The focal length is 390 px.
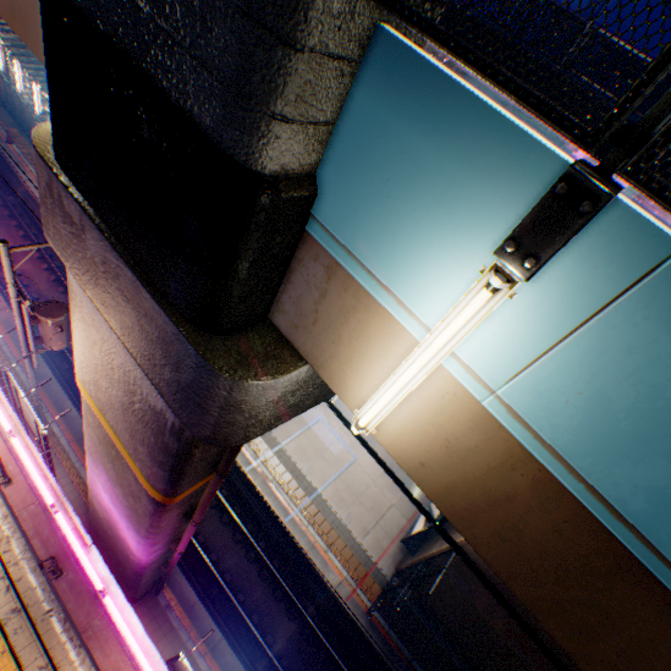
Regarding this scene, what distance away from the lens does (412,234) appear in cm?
270

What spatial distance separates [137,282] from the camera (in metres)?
3.87

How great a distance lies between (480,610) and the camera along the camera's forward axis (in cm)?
1581

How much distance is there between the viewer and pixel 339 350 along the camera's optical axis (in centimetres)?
356

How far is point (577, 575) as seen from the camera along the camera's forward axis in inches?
109

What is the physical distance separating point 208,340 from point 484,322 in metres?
2.42

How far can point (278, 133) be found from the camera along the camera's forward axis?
8.29ft

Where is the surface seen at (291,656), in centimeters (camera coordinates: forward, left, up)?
(1561, 183, -1336)

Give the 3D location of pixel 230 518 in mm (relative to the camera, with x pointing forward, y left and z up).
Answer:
(17988, 4984, -8699)

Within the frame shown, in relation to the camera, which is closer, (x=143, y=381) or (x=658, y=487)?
(x=658, y=487)

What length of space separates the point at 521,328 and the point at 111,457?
8183 millimetres

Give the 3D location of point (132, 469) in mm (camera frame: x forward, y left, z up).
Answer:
(7003, 3749, -2491)

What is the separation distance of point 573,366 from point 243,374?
101 inches

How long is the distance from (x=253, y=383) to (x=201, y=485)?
5109mm

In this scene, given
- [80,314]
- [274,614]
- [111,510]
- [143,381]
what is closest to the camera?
[143,381]

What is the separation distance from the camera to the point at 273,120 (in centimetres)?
246

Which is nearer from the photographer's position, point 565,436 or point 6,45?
point 565,436

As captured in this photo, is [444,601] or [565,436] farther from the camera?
[444,601]

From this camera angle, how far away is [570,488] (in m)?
2.59

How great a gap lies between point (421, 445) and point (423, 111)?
245 cm

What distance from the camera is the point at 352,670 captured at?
1621cm

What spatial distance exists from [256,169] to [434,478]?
2803 millimetres

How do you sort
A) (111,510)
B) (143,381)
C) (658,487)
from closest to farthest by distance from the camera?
(658,487) → (143,381) → (111,510)
